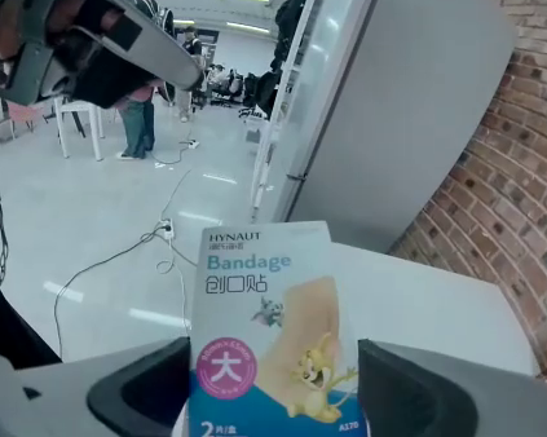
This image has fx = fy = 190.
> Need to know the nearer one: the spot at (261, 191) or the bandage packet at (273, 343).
The bandage packet at (273, 343) is nearer.
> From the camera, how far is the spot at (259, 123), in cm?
It's about 243.4 cm away.
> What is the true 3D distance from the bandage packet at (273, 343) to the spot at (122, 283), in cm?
Best guess: 110.1 cm.
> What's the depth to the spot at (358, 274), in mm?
Estimated at 235 mm.
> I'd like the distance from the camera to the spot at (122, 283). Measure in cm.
It's roughly 81.2 cm from the lens.
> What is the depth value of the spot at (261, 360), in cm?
Maybe 7.1 cm.
